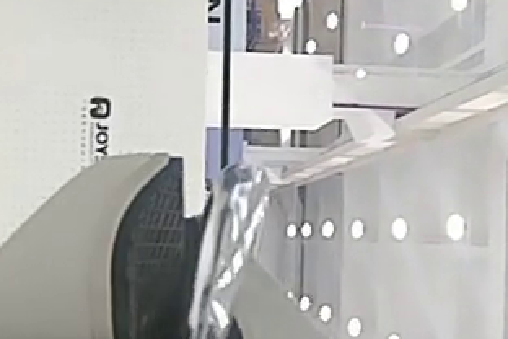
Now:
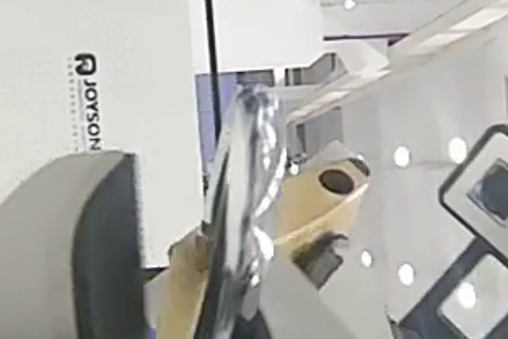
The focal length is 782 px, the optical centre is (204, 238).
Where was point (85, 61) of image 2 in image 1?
[100, 104]
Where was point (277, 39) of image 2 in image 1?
[287, 101]
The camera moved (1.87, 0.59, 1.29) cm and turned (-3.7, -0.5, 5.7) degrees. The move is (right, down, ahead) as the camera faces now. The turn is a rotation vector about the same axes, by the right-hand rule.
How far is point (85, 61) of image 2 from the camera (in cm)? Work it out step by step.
Match in image 1: (100, 104)
Lens distortion: small
Without the rotation = (100, 104) rotated by (3.7, 0.5, -5.7) degrees = (90, 62)
Disparity in x = 90 - 85 = 5 px, too small to triangulate
Depth ≈ 317.6 cm
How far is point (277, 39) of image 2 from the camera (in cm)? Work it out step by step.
Match in image 1: (287, 101)
Lens distortion: small
Without the rotation = (287, 101) rotated by (3.7, 0.5, -5.7) degrees = (278, 40)
Disparity in x = 278 - 277 = 1 px, too small to triangulate
Depth ≈ 764.0 cm
